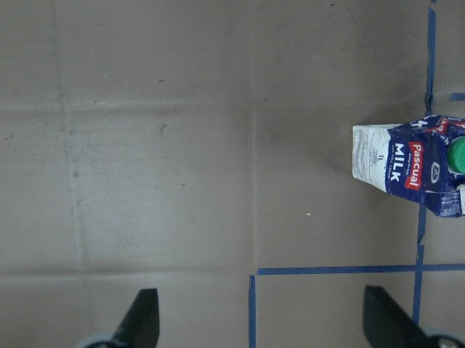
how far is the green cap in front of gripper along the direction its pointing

approx. 11 cm

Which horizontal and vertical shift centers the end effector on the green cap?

16 cm to the right, then 6 cm up

